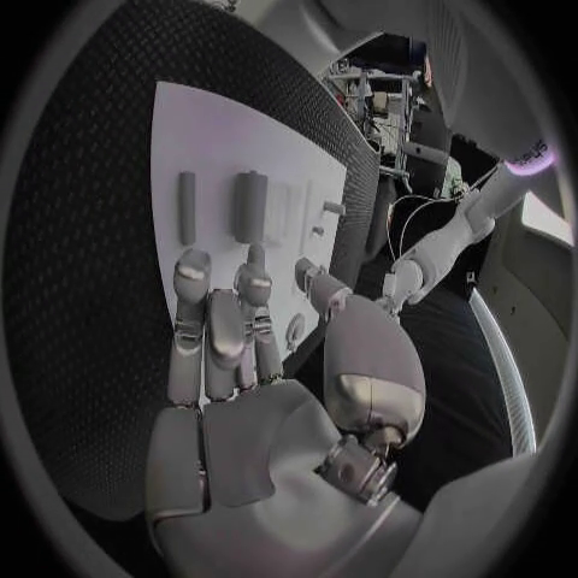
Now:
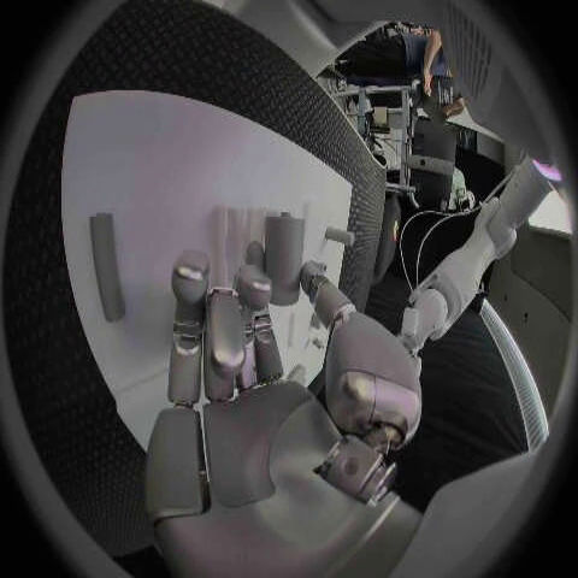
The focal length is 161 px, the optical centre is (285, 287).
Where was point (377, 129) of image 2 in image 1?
[376, 114]
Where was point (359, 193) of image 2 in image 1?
[353, 175]
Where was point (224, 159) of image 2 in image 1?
[259, 147]
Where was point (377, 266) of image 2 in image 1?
[370, 244]
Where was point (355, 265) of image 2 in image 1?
[347, 236]
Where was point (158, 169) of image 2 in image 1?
[219, 149]
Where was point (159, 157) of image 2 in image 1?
[220, 141]
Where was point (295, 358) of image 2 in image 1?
[296, 306]
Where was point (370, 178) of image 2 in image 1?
[363, 163]
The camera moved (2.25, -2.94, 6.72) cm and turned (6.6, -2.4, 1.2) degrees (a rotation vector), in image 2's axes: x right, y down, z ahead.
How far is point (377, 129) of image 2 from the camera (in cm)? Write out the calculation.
Same point in image 1: (376, 114)
Lens distortion: too large to triangulate
Depth ≈ 87.9 cm
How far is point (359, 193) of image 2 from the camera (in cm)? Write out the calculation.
Same point in image 1: (353, 175)
Lens distortion: too large to triangulate
Depth ≈ 33.6 cm
